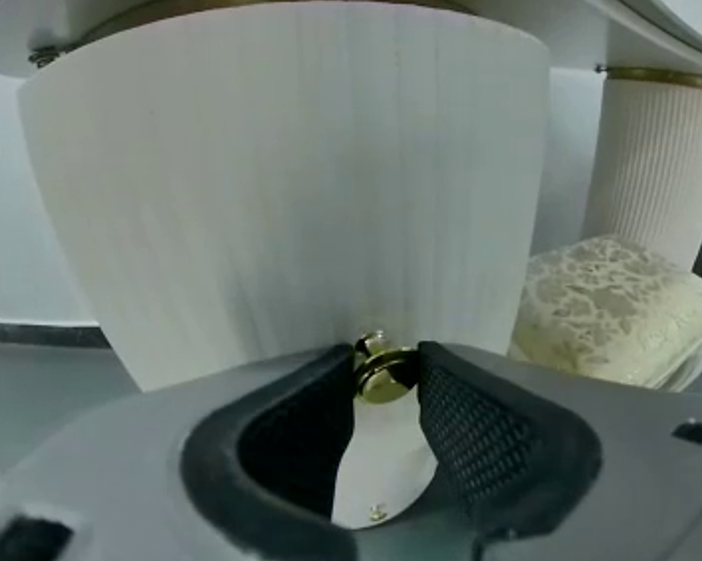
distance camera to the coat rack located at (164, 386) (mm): Not in view
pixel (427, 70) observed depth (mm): 58
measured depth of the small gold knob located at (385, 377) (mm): 94
